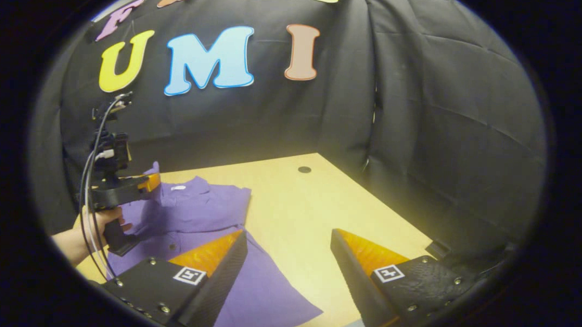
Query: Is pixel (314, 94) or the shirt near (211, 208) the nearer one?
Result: The shirt near (211, 208).
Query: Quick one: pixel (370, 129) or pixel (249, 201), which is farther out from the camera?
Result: Pixel (370, 129).
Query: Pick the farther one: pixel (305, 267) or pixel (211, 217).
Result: Pixel (211, 217).
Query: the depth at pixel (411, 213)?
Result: 619 millimetres.
